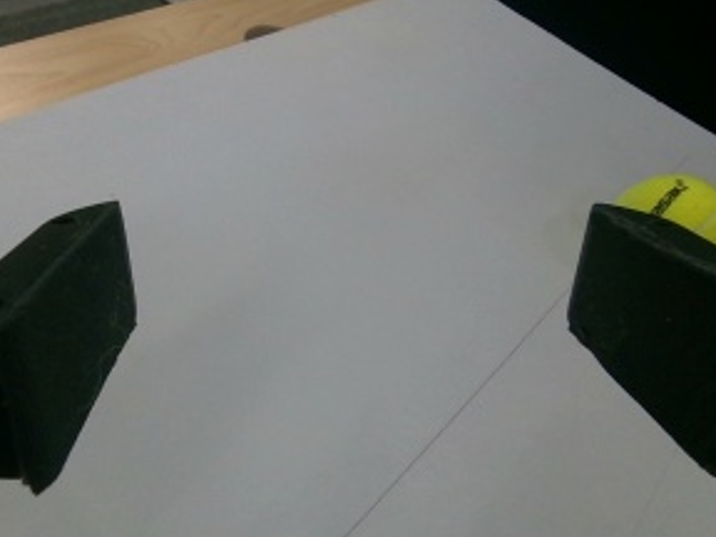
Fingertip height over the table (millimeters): 151
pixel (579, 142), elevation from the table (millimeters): 0
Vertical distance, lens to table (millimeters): 232
